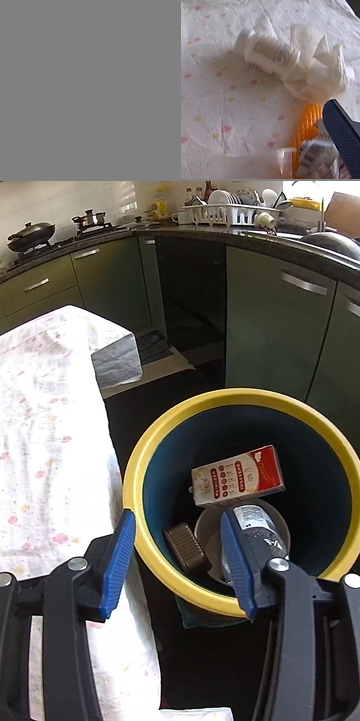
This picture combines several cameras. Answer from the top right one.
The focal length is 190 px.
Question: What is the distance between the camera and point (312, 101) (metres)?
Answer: ~0.264 m

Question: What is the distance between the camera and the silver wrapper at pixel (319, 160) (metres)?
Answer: ~0.183 m

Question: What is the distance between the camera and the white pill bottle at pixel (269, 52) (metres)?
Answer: ~0.244 m

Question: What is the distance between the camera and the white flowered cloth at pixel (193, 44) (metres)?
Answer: ~0.263 m

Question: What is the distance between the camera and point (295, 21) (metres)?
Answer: ~0.371 m

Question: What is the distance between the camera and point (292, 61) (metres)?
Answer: ~0.243 m

